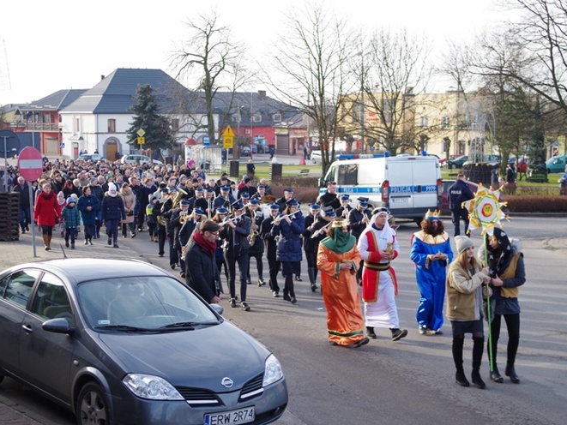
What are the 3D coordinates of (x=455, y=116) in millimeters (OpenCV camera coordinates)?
(10626, -5978, 47685)

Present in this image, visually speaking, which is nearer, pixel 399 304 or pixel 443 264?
pixel 443 264

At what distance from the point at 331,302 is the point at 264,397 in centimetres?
413

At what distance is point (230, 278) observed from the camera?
1321 centimetres

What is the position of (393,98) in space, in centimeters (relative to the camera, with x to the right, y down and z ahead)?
(567, -592, 3974)

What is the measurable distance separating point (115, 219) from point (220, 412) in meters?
15.4

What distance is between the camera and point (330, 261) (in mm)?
10240

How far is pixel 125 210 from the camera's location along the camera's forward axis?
22493 millimetres

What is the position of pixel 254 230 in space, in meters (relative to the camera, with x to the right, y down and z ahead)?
(-0.53, 0.32, 13.96)

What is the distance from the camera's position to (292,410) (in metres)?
7.43

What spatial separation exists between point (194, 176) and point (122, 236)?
3.02 m

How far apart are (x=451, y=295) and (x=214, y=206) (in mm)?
11563

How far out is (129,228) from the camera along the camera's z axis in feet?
84.1

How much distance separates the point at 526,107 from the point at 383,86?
49.2 ft

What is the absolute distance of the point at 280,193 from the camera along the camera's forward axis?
36.0 meters

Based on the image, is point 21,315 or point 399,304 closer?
point 21,315

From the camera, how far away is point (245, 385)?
608 cm

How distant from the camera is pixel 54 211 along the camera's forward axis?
765 inches

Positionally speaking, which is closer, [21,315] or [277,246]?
[21,315]

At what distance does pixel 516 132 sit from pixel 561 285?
15.5 meters

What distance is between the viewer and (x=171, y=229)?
18197 millimetres

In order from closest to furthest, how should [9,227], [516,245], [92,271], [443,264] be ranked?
[92,271]
[516,245]
[443,264]
[9,227]

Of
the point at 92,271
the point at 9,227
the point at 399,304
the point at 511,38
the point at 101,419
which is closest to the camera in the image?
the point at 101,419
